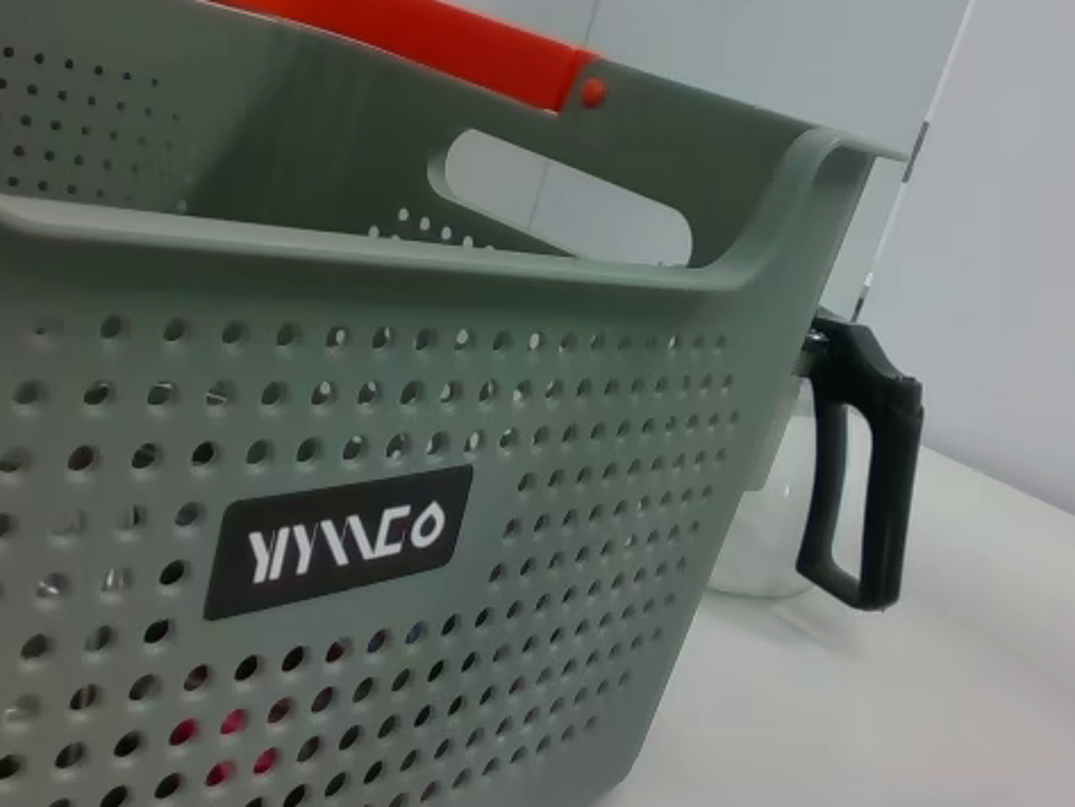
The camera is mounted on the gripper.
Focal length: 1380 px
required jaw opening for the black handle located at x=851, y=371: 0.04 meters
